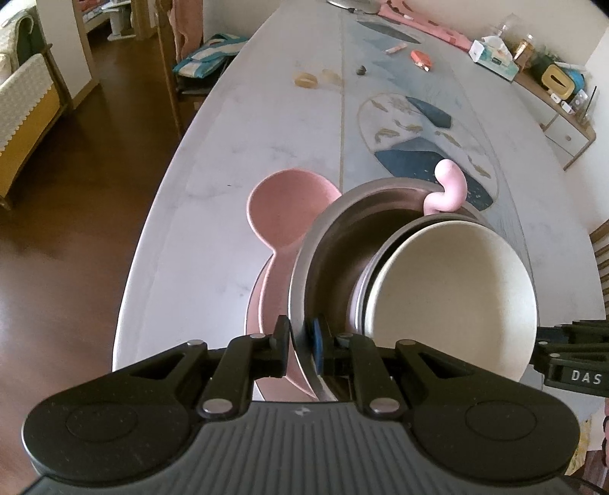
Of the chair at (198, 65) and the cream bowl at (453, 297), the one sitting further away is the chair.
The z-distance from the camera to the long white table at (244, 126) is thirty-four centimetres.
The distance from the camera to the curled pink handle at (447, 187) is sixteen centimetres.
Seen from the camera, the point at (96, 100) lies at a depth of one hundred thirty-eight centimetres.
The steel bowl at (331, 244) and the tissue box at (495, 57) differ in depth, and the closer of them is the steel bowl.
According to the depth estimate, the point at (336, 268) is sixteen centimetres from the camera.
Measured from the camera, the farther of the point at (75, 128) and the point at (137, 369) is the point at (75, 128).
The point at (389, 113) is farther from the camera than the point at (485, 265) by twenty-five centimetres.
